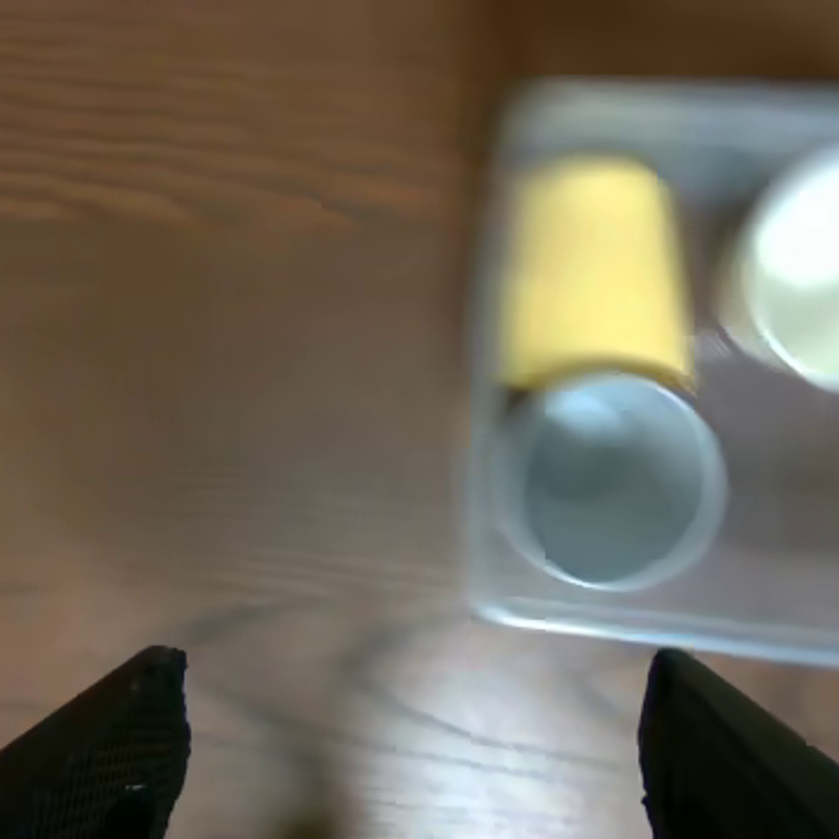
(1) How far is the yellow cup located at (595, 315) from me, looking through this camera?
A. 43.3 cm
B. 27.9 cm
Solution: B
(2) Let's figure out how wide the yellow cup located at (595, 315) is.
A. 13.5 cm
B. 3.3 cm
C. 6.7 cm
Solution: C
